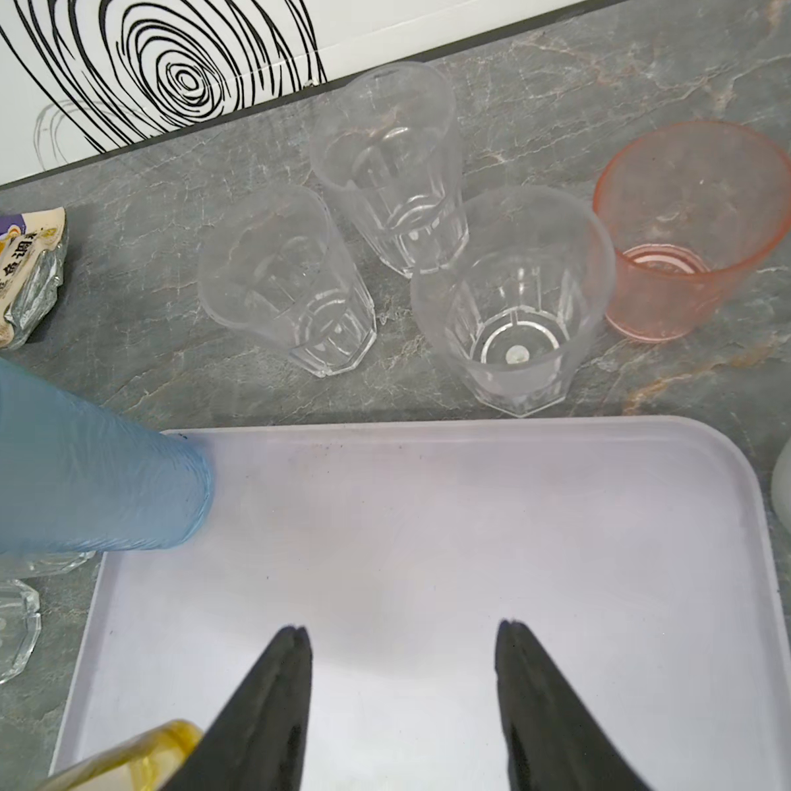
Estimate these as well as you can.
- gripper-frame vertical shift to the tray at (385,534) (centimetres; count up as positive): -9.5
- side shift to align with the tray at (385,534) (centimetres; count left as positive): 1.1
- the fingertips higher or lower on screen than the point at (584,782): higher
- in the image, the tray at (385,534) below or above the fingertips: above
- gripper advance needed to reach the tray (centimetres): 13.4
